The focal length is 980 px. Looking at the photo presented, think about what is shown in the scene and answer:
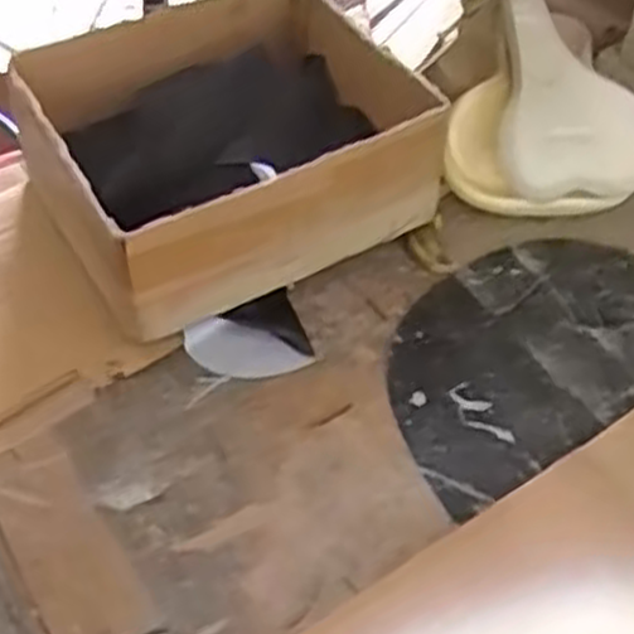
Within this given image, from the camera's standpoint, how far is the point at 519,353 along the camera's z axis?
0.907 meters

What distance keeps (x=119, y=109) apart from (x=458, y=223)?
1.243 feet

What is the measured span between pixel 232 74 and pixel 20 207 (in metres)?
0.262

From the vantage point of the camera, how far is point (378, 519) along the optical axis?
31.15 inches

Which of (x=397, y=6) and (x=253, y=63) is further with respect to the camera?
(x=397, y=6)

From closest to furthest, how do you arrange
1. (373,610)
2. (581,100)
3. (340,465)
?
1. (373,610)
2. (340,465)
3. (581,100)

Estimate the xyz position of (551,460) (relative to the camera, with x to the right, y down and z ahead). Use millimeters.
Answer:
(195, 119, 838)

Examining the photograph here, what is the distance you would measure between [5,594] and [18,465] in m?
0.103

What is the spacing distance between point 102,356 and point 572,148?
505 millimetres

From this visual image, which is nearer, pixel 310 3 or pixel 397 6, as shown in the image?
pixel 310 3

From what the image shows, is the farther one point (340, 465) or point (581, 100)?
point (581, 100)

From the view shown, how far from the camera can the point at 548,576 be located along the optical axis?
76.4 cm

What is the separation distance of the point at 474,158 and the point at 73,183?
39.6 cm

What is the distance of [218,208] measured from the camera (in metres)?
0.778

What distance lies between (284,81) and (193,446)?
1.426 ft

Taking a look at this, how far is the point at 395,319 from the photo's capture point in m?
0.918

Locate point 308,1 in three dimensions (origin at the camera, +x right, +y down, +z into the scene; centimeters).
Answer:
(-0.9, -32.7, 100.6)

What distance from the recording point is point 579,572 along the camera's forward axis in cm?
77.0

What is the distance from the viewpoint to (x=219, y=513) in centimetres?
78.4

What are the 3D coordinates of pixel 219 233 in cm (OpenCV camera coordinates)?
(-8.0, -6.8, 79.8)

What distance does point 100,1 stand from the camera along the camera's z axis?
3.964 feet

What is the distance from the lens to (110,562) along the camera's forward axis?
2.465ft

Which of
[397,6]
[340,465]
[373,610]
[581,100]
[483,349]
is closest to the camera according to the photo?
[373,610]
